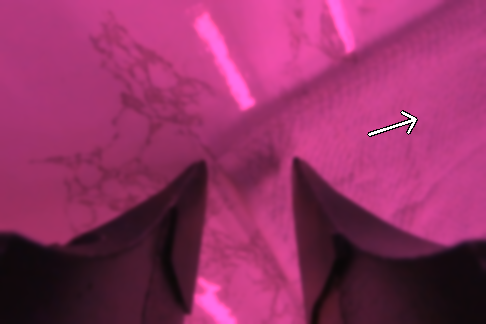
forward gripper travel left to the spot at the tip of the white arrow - 4.1 cm.
